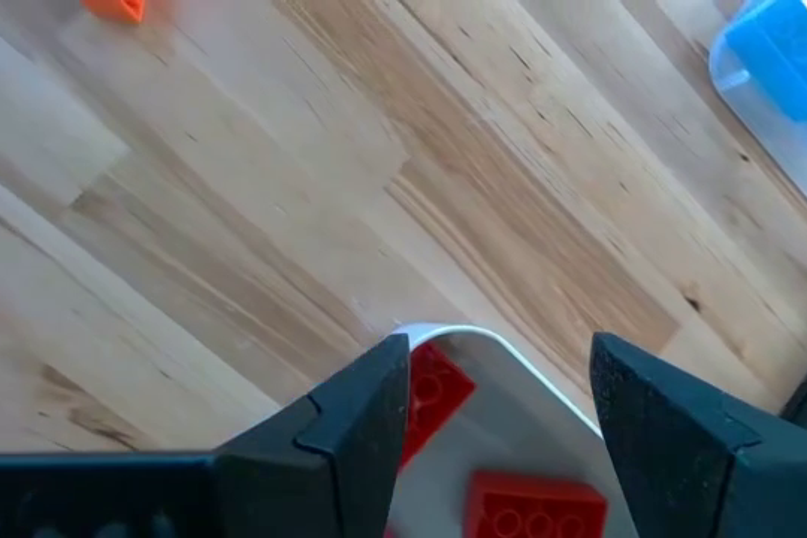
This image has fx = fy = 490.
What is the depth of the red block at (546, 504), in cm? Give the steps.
True size ≈ 7.0 cm
Edge pixels: (467, 504), (607, 504)
Size in the image = 607 − 467 = 140 px
Distance = focal length × true size / size in the image = 490 × 7.0 / 140 = 24.5 cm
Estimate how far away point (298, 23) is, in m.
0.223
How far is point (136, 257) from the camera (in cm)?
20.8
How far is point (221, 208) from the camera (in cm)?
21.6
